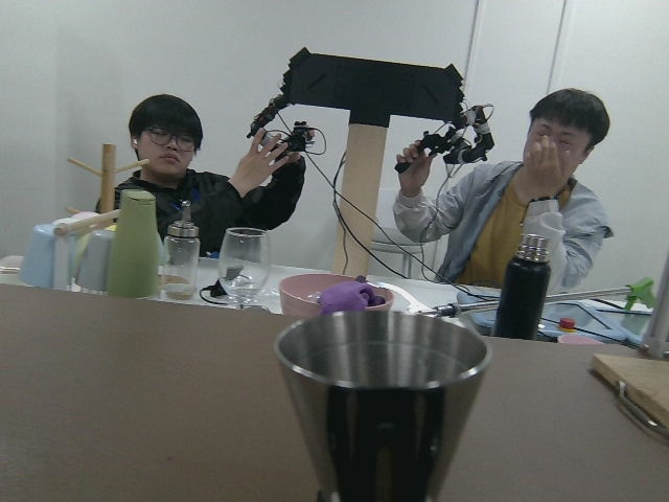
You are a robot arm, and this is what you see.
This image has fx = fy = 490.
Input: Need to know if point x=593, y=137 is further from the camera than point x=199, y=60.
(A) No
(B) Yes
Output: A
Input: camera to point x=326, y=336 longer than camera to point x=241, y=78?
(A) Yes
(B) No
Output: B
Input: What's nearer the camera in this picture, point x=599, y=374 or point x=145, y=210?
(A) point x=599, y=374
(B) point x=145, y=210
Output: A
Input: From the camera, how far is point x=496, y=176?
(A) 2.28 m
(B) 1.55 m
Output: B
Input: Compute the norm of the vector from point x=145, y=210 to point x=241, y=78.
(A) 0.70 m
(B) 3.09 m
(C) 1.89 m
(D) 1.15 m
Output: C
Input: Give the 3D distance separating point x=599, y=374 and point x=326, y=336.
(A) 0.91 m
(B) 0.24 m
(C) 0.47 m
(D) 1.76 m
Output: C
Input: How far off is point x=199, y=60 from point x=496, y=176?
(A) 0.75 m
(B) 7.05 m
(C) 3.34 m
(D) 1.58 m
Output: D
